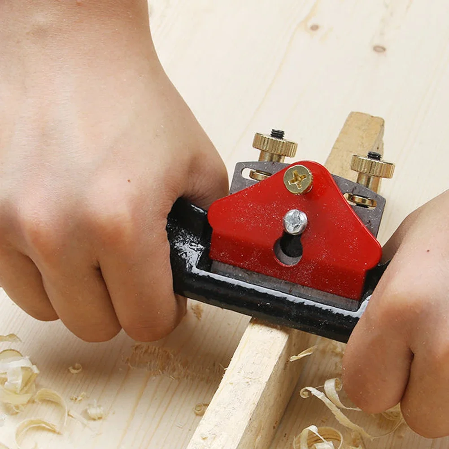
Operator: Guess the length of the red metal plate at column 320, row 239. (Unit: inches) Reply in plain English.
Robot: Physically, the red metal plate at column 320, row 239 is about 2.2 inches in length.
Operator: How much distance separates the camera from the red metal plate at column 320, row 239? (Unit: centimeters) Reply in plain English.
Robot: Along the camera's viewing axis, the red metal plate at column 320, row 239 is 35.5 centimeters out.
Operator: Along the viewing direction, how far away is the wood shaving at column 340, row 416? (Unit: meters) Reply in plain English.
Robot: The distance between the lens and the wood shaving at column 340, row 416 is 0.369 meters.
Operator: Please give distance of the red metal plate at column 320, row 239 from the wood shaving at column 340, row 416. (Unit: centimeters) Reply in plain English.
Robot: From the red metal plate at column 320, row 239 to the wood shaving at column 340, row 416 it is 5.8 centimeters.
